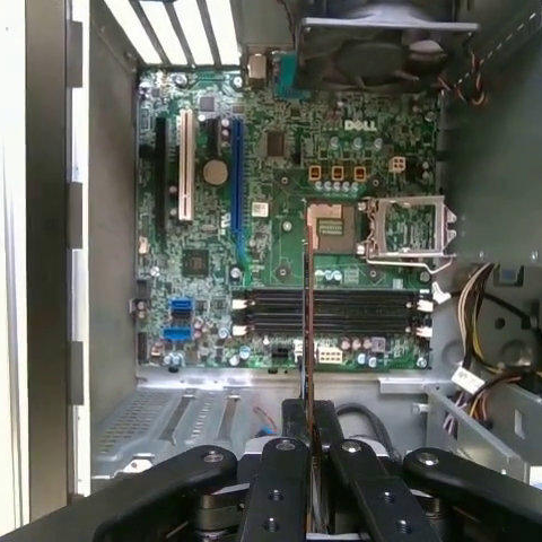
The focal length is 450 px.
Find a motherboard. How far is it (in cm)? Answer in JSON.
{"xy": [250, 158], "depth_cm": 36.4}
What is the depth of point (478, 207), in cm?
31.0
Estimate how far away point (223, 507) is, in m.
0.10
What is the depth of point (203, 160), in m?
0.36
